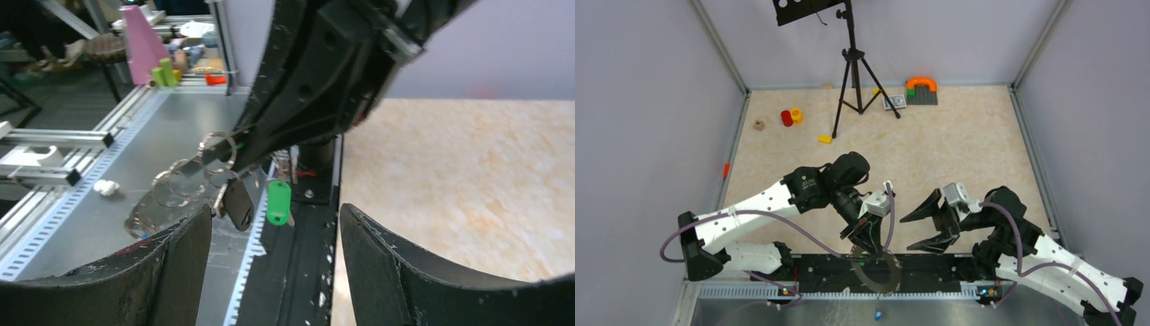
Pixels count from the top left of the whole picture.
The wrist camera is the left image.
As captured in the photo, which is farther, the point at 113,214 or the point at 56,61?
the point at 56,61

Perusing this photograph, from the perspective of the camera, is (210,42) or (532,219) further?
(210,42)

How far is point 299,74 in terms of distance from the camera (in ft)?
0.509

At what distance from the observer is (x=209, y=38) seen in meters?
0.986

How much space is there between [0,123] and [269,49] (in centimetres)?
87.1

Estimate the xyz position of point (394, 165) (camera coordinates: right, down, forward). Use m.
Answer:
(0.197, 0.005, 0.579)

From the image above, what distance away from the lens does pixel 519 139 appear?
0.604 m

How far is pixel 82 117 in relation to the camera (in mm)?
2420

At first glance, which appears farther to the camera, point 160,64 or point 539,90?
point 160,64

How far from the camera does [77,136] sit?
69.5 cm

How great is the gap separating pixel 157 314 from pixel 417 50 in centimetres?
13.5

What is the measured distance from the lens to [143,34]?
83.7 centimetres

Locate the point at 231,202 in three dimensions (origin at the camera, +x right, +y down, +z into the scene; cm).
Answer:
(-3.6, 2.5, 19.9)

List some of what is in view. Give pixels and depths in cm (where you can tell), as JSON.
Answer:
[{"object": "black-headed key", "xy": [237, 203], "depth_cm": 20.6}, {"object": "green-tagged key", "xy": [277, 204]}]

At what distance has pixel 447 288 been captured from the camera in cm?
5.7

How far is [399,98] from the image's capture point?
29.24 inches

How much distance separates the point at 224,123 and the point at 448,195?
482 millimetres

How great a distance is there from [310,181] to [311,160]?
0.038m
